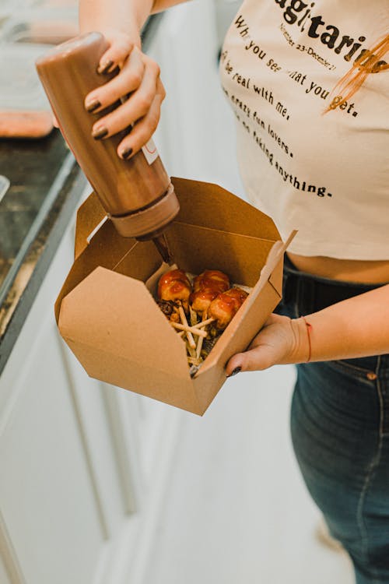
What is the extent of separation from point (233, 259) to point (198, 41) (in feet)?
4.98

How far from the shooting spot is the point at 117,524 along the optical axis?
1.52m

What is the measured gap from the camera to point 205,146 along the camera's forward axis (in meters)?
2.36

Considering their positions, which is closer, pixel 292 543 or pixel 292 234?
pixel 292 234

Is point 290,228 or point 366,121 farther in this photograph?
point 290,228

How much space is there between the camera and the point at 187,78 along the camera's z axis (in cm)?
204

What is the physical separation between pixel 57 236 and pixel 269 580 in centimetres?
100

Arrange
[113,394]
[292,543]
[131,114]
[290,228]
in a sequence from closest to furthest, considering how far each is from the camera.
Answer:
[131,114] → [290,228] → [113,394] → [292,543]

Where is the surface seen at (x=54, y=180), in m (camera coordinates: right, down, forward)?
(-0.23, -0.19, 1.15)

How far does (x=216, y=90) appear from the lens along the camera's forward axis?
2.53 meters

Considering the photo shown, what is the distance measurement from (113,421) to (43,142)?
58 centimetres

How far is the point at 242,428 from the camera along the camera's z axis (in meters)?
1.92

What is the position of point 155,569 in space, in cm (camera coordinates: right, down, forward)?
(-9, 65, 162)

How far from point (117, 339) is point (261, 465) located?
125 centimetres

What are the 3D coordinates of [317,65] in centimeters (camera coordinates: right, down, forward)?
(15, -28, 84)

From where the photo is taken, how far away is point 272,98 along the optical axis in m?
0.88

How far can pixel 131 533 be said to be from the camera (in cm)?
156

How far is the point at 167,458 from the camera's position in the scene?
1.77 m

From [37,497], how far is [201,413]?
47 cm

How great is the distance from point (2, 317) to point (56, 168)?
382 millimetres

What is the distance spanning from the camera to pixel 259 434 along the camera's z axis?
1911 mm

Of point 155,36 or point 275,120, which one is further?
point 155,36

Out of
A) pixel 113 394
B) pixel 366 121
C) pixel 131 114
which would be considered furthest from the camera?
pixel 113 394
